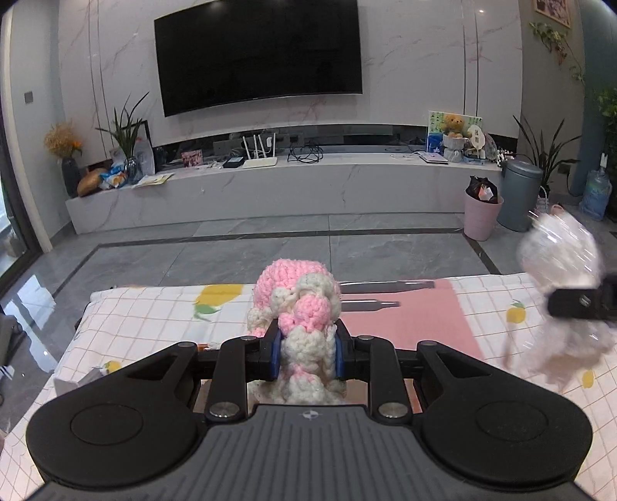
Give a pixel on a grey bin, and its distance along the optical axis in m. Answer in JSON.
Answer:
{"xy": [519, 197], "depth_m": 1.259}

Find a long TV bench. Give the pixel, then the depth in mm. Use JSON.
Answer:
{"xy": [270, 193], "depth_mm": 1533}

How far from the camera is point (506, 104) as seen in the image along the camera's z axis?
1.349 metres

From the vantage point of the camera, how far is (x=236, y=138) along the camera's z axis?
1594mm

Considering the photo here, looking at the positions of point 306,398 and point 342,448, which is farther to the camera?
point 306,398

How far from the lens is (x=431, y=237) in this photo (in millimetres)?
1341

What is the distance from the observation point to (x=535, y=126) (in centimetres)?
138.8

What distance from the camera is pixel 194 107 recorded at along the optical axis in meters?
1.403

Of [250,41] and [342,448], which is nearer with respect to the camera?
[342,448]

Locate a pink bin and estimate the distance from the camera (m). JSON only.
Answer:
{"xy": [482, 216], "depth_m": 1.191}

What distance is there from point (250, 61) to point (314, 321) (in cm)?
160.8

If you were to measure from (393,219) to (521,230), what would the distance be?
2.632 ft

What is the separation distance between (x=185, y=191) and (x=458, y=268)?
4.885 feet

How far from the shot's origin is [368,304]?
432mm

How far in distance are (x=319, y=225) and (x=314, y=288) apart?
1386mm

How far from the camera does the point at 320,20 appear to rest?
1123 millimetres

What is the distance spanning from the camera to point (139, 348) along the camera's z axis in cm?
37.0

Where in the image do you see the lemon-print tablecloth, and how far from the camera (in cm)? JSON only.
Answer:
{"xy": [154, 308], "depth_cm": 44.4}

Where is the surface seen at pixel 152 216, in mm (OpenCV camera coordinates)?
(-1005, -262, 1616)

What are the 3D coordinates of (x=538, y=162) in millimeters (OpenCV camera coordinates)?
(1539, -637, 1406)

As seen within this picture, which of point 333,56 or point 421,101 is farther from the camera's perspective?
point 421,101

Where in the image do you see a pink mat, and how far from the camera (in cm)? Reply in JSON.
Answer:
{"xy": [417, 316], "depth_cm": 40.4}
